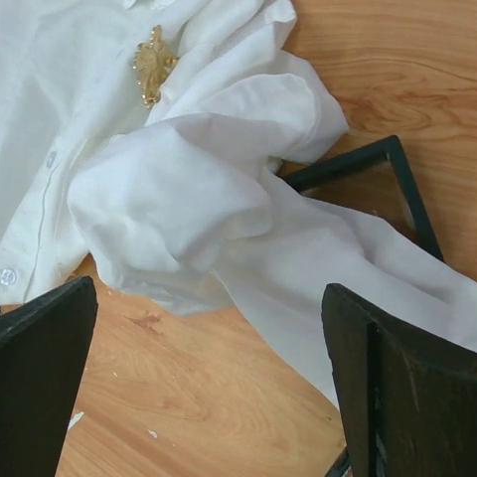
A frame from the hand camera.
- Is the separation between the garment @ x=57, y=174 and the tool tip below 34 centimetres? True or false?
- True
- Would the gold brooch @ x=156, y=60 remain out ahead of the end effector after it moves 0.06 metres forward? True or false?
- True
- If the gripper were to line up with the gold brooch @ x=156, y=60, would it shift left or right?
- That's left.
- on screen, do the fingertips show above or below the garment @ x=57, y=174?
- The fingertips appear below the garment @ x=57, y=174 in the photo.
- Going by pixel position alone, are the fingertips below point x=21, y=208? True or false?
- True.
